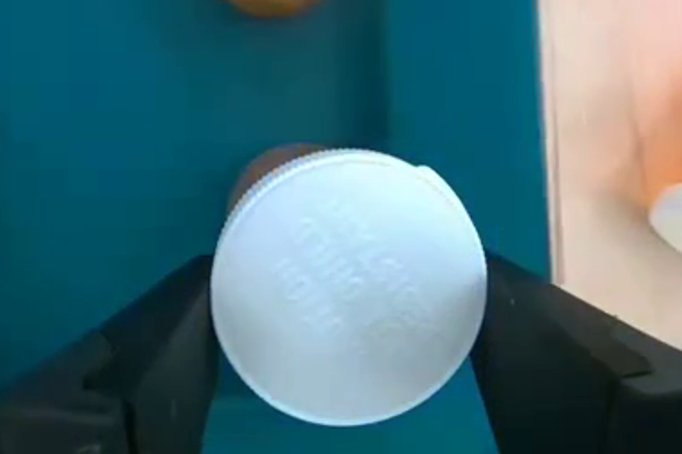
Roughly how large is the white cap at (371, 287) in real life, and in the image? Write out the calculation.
Actual size ~ 4.4 cm
Endpoints: (210, 287), (487, 287)
Size in pixels = 487 - 210 = 277 px
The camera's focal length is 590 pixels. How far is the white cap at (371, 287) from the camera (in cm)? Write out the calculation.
Distance = focal length * actual size / size in pixels = 590 * 4.4 / 277 = 9.4 cm
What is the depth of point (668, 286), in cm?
17.7
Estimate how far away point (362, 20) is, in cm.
16.8
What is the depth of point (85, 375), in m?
0.062
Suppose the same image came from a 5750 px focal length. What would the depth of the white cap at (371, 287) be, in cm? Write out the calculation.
Distance = focal length * actual size / size in pixels = 5750 * 4.4 / 277 = 91.3 cm
